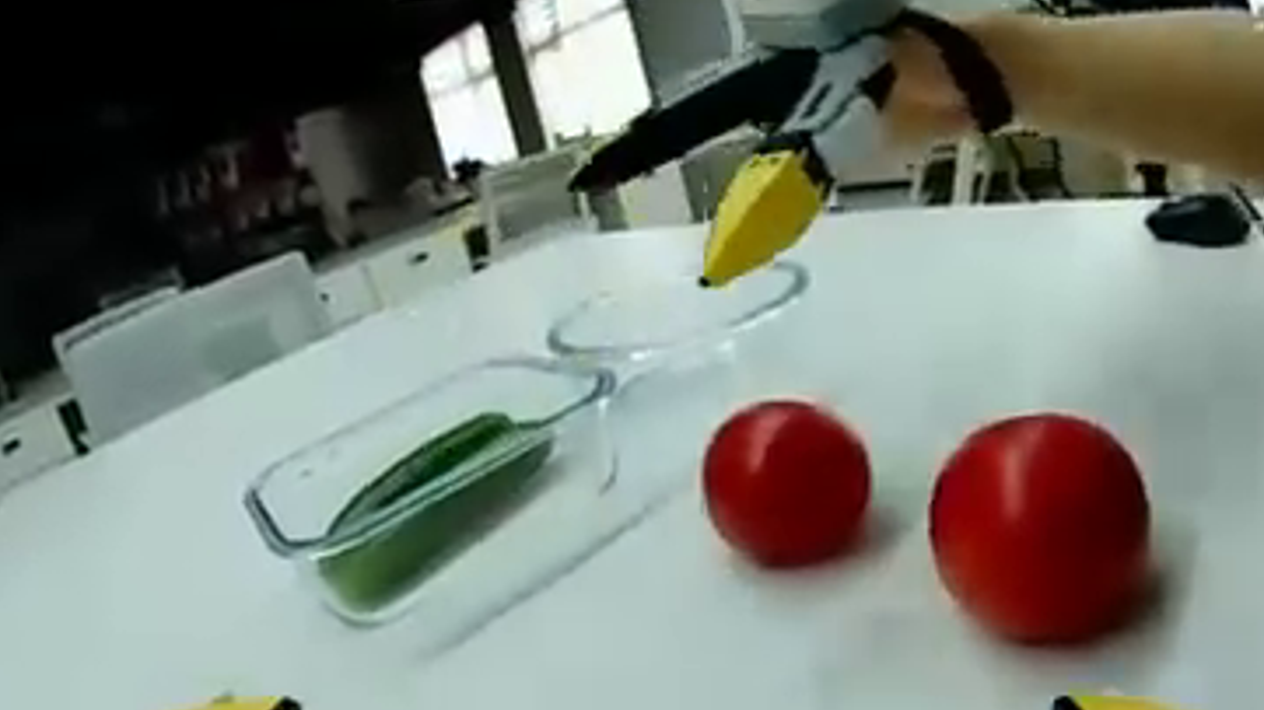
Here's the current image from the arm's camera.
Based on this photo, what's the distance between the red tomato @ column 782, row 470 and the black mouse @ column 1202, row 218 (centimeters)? About 47.6 cm.
